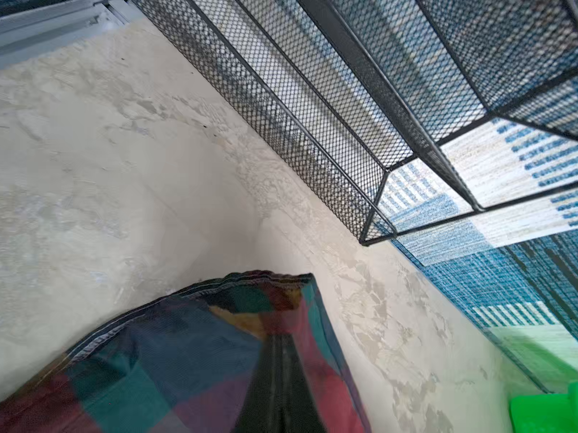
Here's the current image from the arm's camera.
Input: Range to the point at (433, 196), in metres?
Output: Close to 0.370 m.
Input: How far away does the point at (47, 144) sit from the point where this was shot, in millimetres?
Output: It's 192 mm away.
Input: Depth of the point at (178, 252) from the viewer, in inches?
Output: 8.8 in from the camera.
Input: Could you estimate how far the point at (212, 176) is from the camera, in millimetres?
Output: Looks like 270 mm.
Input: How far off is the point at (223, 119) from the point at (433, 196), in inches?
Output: My estimate is 12.5 in.
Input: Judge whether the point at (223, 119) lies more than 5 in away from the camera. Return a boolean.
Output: True
